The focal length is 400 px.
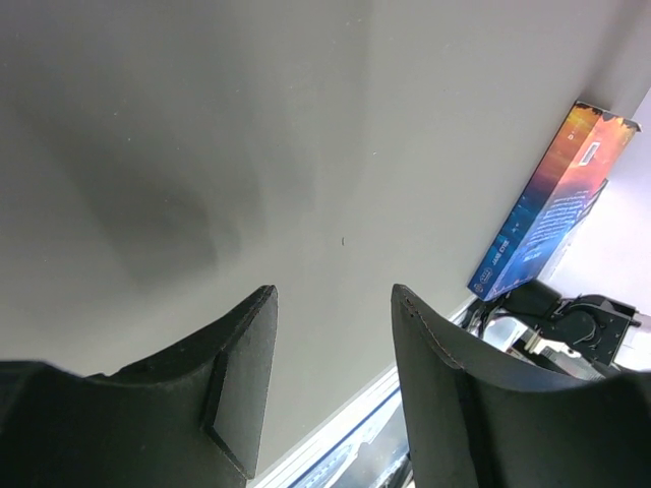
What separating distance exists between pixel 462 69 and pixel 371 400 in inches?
13.52

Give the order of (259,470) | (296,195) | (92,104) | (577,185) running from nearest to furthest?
(92,104) < (296,195) < (259,470) < (577,185)

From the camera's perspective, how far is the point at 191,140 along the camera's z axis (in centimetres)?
11.9

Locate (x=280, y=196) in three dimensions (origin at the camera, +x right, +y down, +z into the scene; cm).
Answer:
(-2.0, -1.9, 15.8)

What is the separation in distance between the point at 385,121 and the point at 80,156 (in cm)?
12.1

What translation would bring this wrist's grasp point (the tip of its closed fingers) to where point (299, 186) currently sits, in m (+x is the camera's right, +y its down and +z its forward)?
(-0.014, -0.043, 0.013)

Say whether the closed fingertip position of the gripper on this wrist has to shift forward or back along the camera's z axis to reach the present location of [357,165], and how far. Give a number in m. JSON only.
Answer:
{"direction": "forward", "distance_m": 0.032}

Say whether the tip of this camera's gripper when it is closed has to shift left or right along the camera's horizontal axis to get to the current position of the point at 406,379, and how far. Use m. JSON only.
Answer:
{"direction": "right", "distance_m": 0.022}

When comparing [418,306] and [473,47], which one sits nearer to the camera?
[418,306]

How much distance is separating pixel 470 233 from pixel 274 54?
269mm

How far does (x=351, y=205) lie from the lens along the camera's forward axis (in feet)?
0.64

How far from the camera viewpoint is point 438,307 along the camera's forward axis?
1.339ft

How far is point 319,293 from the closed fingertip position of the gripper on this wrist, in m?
0.07

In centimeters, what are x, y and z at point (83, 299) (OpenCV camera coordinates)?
(-7.8, 1.7, 12.4)

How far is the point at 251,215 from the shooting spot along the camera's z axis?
0.15 meters

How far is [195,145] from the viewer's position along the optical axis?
12.1 cm

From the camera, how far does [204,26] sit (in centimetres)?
10.3

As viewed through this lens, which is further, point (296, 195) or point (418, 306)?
point (296, 195)

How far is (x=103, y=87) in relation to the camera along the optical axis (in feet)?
0.31

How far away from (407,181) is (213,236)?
0.387 ft

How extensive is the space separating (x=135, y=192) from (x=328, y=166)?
0.08 metres

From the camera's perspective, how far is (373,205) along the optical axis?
0.21 metres

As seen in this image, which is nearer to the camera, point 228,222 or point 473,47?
point 228,222

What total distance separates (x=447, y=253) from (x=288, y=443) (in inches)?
8.17

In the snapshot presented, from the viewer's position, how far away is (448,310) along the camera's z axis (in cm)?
44.3

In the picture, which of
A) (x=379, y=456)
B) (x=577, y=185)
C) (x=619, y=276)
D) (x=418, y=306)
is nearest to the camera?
(x=418, y=306)

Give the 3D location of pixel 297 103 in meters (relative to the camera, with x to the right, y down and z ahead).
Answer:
(-0.012, -0.049, 0.138)
